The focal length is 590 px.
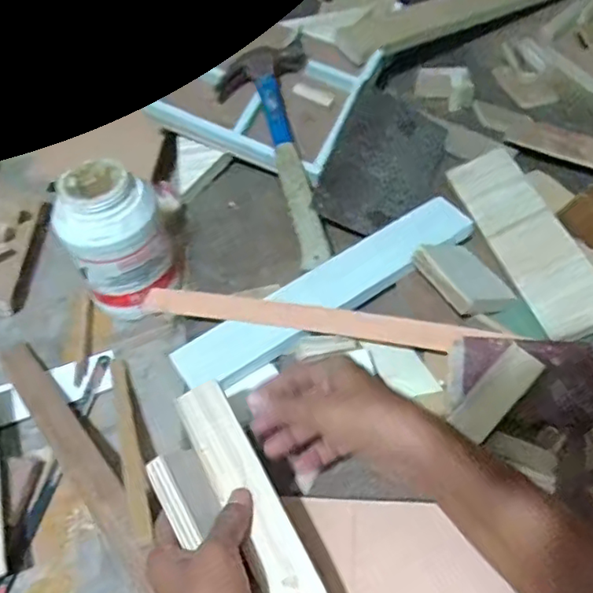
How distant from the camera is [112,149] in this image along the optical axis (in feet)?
2.410

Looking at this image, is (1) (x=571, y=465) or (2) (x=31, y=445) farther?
(2) (x=31, y=445)

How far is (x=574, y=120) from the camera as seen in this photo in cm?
74.3

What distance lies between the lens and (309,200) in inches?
23.88

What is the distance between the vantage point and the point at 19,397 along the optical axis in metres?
0.577

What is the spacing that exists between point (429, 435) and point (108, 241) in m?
0.349

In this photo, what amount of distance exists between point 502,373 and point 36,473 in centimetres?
41.0

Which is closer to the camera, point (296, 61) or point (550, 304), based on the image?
point (550, 304)

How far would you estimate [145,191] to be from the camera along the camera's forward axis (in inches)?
22.14

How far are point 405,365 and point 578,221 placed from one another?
0.249m

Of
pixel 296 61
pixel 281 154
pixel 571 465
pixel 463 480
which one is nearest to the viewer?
pixel 463 480

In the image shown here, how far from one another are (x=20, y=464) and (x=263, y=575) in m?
0.286

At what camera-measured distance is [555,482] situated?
42.9cm

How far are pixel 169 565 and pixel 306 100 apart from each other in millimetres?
532

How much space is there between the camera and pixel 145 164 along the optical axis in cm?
73.1

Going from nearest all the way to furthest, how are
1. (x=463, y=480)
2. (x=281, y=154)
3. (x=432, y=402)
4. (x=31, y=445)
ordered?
(x=463, y=480) → (x=432, y=402) → (x=31, y=445) → (x=281, y=154)

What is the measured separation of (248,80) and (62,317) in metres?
0.343

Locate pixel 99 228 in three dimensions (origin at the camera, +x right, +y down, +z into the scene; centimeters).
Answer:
(-17.9, -6.2, 53.6)

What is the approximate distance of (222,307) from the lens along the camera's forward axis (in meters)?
0.536

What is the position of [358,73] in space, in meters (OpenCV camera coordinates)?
(0.074, -0.266, 0.704)

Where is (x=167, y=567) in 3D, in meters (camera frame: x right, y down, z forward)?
(-0.073, 0.152, 0.331)

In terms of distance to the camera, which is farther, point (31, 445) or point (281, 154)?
point (281, 154)

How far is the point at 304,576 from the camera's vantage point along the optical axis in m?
0.351
